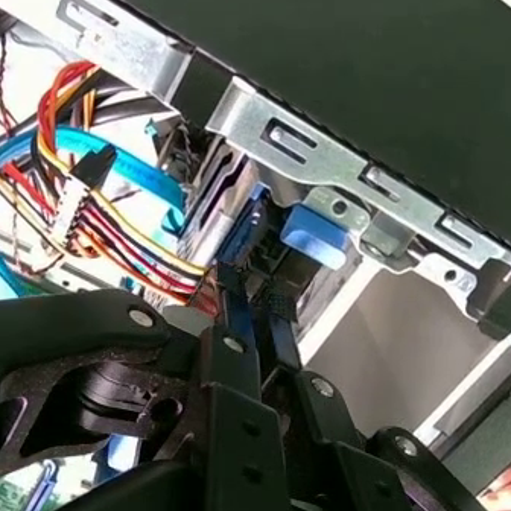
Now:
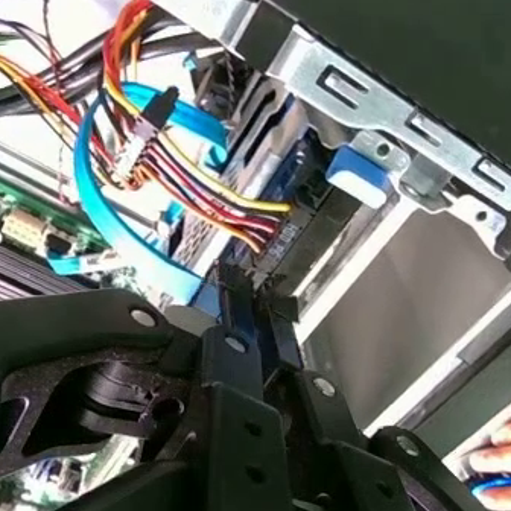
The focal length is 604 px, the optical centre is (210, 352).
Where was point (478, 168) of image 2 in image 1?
[441, 224]
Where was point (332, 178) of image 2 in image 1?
[287, 239]
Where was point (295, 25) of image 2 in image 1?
[235, 77]
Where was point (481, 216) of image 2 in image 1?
[450, 275]
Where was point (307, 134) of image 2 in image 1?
[263, 194]
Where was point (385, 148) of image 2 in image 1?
[341, 205]
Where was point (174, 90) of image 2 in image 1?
[110, 147]
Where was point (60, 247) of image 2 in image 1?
hidden
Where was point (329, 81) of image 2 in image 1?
[274, 135]
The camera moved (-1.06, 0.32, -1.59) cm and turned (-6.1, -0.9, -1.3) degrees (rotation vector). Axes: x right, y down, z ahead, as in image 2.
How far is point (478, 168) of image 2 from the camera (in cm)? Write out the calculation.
In image 1: (441, 224)
Lens distortion: small
With the camera's turn undone = (441, 224) rotated by (6.1, 0.9, 1.3) degrees = (462, 160)
Parallax in x = 462 - 478 = -16 px
Pixels from centre = 462 - 210 = 252 px
Depth = (focal length * move right - pixels from centre * move ahead) / parallax = (604 * (-1.06) - 252 * (-1.59)) / (-16) = (-640.24 - (-400.68)) / (-16) = -239.56 / (-16) = 15.0 cm
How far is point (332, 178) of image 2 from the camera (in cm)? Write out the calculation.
In image 1: (287, 239)
Lens distortion: small
With the camera's turn undone = (287, 239) rotated by (6.1, 0.9, 1.3) degrees = (302, 172)
Parallax in x = 302 - 332 = -30 px
Pixels from centre = 302 - 210 = 92 px
Depth = (focal length * move right - pixels from centre * move ahead) / parallax = (604 * (-1.06) - 92 * (-1.59)) / (-30) = (-640.24 - (-146.28)) / (-30) = -493.96 / (-30) = 16.5 cm
